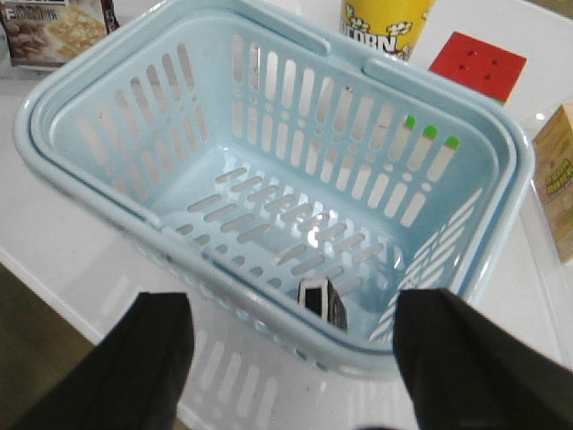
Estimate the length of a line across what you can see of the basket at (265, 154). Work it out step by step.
Real span ~ 30.4 cm
Edge pixels: (79, 57), (485, 278)
Apparent span = sqrt((485 - 79)**2 + (278 - 57)**2) = 462 px
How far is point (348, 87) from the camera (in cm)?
36.8
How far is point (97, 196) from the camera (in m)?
0.260
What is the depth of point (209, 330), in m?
0.408
